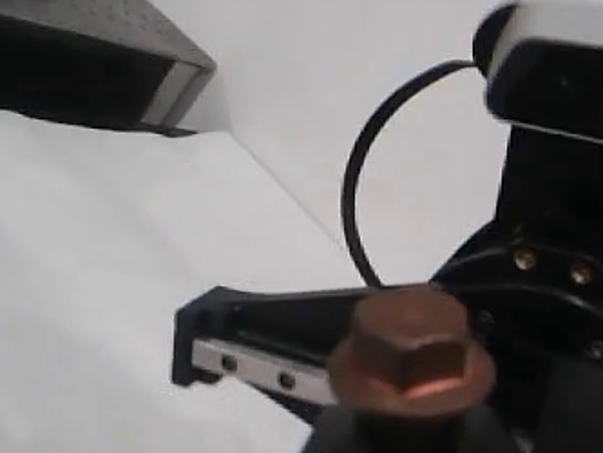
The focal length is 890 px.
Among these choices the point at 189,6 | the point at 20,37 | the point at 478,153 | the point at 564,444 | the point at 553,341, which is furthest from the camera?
the point at 189,6

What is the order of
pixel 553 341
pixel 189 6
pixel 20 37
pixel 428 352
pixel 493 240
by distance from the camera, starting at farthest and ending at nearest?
1. pixel 189 6
2. pixel 20 37
3. pixel 493 240
4. pixel 553 341
5. pixel 428 352

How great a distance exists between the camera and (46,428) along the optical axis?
42.0 centimetres

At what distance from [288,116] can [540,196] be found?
26.60 inches

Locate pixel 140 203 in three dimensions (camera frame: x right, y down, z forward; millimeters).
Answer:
(-117, -17, 670)

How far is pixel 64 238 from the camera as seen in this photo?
567 millimetres

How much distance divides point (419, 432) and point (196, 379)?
132 millimetres

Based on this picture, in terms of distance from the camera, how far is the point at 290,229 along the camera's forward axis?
2.693 feet

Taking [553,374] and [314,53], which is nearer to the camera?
[553,374]

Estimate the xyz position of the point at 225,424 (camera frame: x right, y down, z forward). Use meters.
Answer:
(-0.042, 0.110, 0.505)

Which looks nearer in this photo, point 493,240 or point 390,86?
point 493,240

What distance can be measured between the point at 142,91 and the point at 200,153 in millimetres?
90

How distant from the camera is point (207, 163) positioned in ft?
2.702

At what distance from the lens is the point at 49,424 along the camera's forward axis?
0.424 meters

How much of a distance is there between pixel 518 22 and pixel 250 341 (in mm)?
97

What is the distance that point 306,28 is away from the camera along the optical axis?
0.873m

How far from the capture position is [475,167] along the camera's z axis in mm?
804

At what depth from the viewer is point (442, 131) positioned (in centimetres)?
81.6

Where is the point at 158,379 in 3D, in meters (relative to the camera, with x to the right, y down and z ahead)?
(-0.078, 0.084, 0.504)

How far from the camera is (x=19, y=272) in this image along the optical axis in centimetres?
50.9

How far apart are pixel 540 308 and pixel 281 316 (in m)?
0.061

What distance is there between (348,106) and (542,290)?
0.686m

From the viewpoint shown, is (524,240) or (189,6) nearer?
(524,240)
